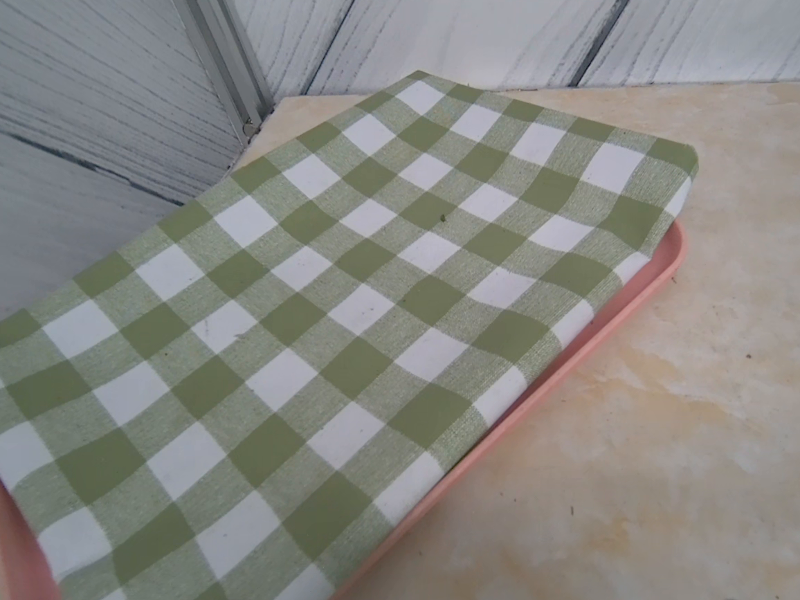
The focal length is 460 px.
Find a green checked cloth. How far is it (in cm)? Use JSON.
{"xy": [230, 402], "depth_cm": 18.8}
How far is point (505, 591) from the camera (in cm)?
15.1
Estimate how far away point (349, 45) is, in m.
0.338
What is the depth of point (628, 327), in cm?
20.6
